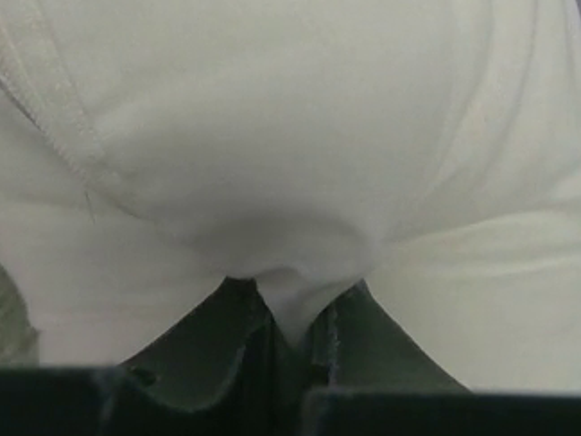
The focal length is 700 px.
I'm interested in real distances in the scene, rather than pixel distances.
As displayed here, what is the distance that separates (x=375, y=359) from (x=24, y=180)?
0.07 meters

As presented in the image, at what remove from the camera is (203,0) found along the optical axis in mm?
100

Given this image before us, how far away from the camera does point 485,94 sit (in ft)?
0.42

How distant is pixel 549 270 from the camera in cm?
15.5

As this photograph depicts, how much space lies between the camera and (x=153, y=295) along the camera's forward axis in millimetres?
129

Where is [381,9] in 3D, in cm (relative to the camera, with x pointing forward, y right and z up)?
(10.7, 1.4, 3.2)

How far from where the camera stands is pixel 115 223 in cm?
12.1

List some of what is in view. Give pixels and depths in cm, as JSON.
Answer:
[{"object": "pillow", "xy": [271, 0], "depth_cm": 10.0}]

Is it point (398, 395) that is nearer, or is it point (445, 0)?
point (398, 395)

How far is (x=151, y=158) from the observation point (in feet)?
0.34

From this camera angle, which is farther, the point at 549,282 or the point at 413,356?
the point at 549,282

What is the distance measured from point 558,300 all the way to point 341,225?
71mm

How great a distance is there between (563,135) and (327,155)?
0.231 ft

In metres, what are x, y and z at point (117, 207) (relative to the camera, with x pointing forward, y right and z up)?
(0.116, -0.028, 0.002)

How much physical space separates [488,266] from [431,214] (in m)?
0.02

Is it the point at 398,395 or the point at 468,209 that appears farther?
the point at 468,209

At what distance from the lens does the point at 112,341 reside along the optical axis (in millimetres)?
136

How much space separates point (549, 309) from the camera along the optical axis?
157 mm
